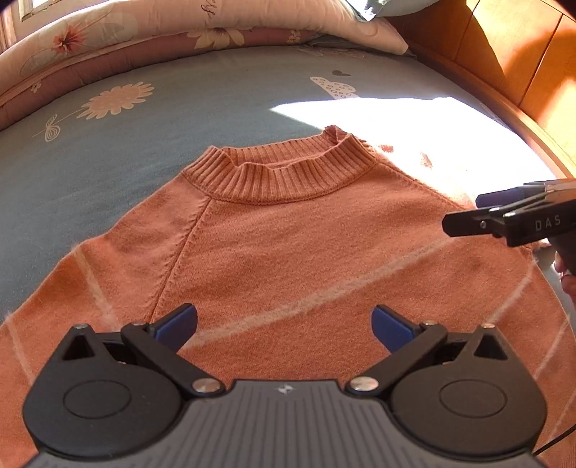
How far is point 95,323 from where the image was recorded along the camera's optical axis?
6.24 inches

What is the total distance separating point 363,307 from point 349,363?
0.142 feet

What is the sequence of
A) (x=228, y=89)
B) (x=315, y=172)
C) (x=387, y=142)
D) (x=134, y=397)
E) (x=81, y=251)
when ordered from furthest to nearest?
(x=228, y=89) > (x=387, y=142) > (x=315, y=172) > (x=81, y=251) > (x=134, y=397)

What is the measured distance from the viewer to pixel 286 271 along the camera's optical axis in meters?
0.201

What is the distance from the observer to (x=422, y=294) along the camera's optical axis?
0.647 ft

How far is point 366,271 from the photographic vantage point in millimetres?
203

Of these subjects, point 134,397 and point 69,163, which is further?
point 69,163

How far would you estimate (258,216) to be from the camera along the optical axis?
0.741 ft

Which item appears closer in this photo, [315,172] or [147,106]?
[315,172]

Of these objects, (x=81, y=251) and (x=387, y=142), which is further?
(x=387, y=142)

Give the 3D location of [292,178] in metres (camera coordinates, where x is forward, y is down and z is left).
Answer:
(0.249, -0.061, -0.007)

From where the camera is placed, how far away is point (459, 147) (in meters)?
0.349

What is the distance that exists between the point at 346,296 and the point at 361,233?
0.063 m

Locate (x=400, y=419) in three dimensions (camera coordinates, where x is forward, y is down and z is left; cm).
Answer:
(4.6, 3.9, -2.5)

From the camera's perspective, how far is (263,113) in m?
0.331

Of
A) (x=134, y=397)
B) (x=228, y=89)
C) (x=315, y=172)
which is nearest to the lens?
(x=134, y=397)

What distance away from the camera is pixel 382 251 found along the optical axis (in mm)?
216

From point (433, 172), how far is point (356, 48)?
575 mm

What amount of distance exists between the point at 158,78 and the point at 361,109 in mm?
386

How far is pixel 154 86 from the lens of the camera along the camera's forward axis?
38.7 centimetres

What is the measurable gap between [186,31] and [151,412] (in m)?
0.688

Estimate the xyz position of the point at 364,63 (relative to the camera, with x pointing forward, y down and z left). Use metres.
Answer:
(0.540, -0.451, -0.198)

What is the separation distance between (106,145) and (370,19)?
0.727 metres
